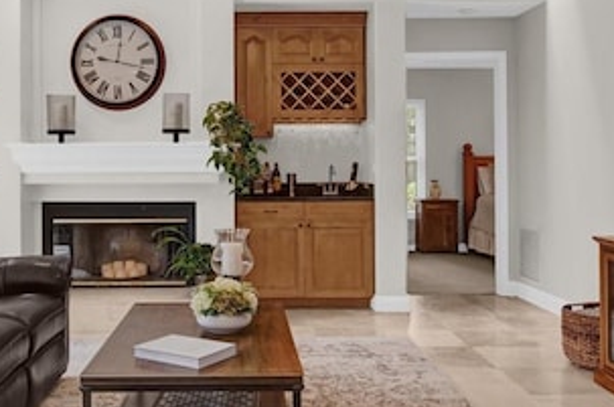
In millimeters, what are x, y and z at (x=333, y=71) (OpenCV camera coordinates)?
(202, -1067, 6043)

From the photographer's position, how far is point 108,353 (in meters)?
2.57

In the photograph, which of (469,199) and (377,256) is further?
(469,199)

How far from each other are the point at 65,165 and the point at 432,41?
327cm

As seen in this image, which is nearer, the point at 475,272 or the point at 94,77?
the point at 94,77

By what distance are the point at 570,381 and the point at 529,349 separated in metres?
0.67

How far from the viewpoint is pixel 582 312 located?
438cm

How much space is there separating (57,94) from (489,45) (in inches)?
143

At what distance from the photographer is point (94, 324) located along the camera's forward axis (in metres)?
5.03

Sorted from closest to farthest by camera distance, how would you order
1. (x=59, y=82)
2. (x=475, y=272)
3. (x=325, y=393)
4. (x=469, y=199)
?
1. (x=325, y=393)
2. (x=59, y=82)
3. (x=475, y=272)
4. (x=469, y=199)

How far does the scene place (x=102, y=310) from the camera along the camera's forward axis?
5.43 meters

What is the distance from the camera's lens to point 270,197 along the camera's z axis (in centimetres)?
587

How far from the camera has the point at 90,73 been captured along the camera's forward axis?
5773 mm

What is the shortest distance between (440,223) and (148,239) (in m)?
4.48

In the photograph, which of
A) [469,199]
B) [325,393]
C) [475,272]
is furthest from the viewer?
[469,199]

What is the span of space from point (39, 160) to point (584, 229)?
3934 millimetres

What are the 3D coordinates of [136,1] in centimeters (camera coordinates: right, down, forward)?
(-136, -161, 578)

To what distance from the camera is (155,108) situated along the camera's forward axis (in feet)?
19.1

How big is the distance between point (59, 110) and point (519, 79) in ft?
12.3

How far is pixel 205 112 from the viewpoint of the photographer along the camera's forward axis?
570cm

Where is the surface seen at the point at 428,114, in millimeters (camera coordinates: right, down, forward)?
(1527, -1151, 9733)

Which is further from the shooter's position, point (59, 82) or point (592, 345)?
point (59, 82)

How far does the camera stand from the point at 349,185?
6162mm
